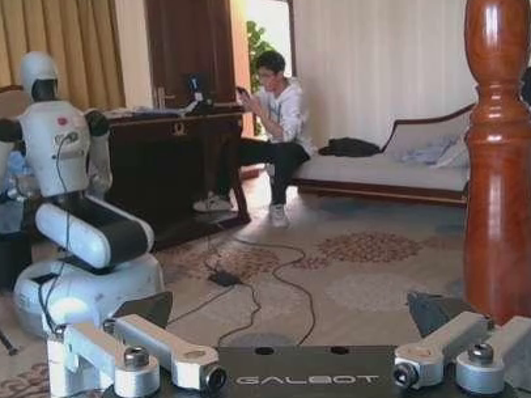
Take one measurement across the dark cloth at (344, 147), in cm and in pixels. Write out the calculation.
Real span ≈ 42.5 cm
Opposite edges: (325, 147), (378, 147)
Span in pixels = 378 - 325 = 53 px
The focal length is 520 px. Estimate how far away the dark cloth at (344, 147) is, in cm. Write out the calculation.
Depth = focal length * real span / span in pixels = 520 * 42.5 / 53 = 417.0 cm
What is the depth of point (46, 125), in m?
2.064
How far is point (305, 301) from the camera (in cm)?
222.8
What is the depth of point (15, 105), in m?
3.872
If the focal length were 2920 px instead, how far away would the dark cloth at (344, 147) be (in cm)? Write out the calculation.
Depth = focal length * real span / span in pixels = 2920 * 42.5 / 53 = 2341.5 cm
